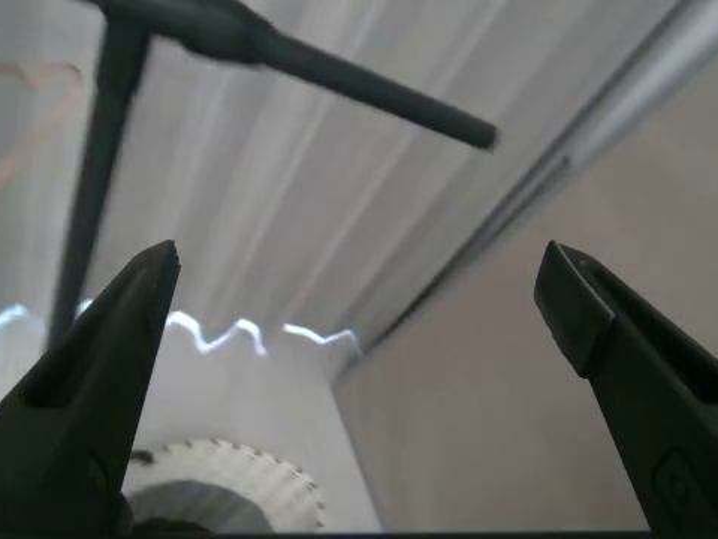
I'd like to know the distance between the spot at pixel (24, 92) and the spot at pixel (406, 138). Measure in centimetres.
roughly 77.4 centimetres
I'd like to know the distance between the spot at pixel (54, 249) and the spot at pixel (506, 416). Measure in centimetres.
roughly 109.0 centimetres
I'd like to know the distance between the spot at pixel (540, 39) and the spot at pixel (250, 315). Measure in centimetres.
roughly 104.1 centimetres
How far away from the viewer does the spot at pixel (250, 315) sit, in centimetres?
roughly 146.8 centimetres
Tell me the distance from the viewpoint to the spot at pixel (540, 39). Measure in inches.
roughly 42.6 inches
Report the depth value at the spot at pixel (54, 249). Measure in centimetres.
roughly 103.8 centimetres
